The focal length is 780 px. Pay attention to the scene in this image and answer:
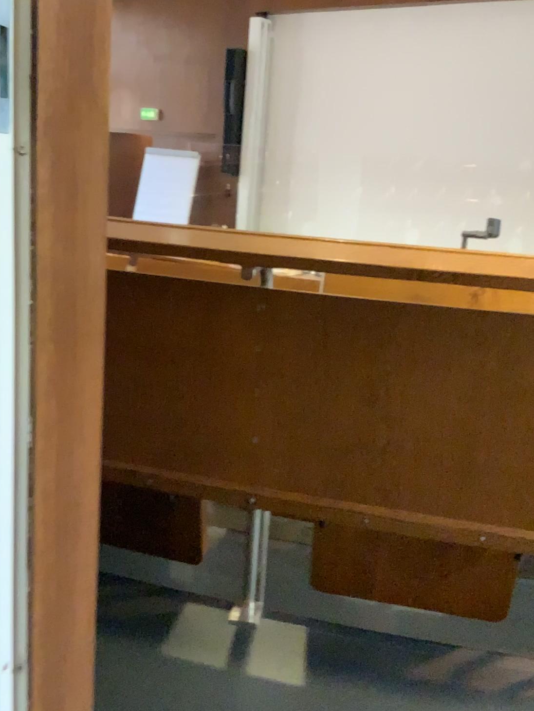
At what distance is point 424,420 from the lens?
1428 millimetres

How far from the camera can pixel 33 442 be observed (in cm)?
57

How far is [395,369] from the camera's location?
4.61 feet

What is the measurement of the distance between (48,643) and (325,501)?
93cm

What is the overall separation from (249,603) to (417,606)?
1.22ft

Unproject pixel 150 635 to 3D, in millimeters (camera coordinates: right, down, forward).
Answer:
(-224, 540, 1505)

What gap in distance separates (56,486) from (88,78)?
1.02ft

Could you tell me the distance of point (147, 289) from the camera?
146cm

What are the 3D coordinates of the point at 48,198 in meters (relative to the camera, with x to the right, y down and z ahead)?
(-0.15, -0.11, 0.53)

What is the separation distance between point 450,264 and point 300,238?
26cm

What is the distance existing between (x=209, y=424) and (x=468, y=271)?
593 millimetres

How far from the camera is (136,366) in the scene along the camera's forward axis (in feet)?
5.01

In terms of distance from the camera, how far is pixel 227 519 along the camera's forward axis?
195 centimetres

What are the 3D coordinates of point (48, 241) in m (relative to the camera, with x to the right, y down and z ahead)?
(-0.15, -0.08, 0.54)

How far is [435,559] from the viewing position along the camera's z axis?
5.30 feet

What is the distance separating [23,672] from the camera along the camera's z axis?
0.61 m

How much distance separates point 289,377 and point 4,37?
1025 mm

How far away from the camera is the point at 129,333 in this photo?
1508mm

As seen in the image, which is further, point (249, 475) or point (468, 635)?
point (468, 635)
